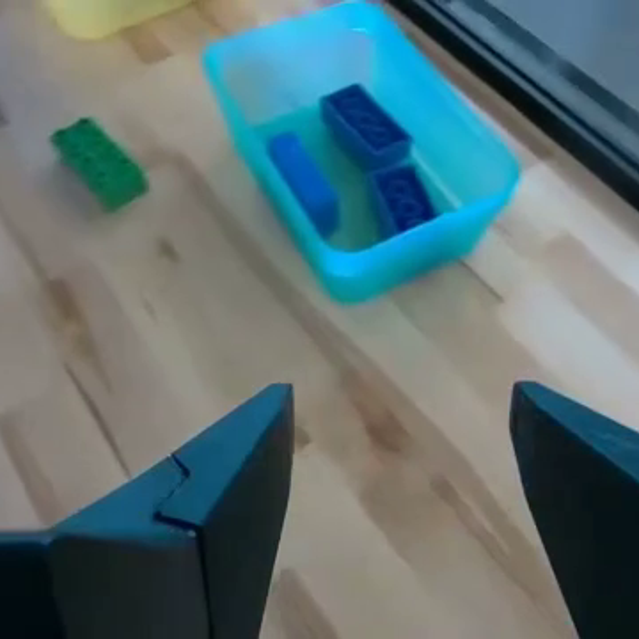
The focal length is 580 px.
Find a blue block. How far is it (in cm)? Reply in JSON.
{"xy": [368, 132], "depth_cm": 39.1}
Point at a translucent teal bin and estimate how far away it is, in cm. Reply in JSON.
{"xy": [291, 61], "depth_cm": 39.2}
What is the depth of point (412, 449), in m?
0.308
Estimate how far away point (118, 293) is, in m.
0.345
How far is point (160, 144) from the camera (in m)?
0.405
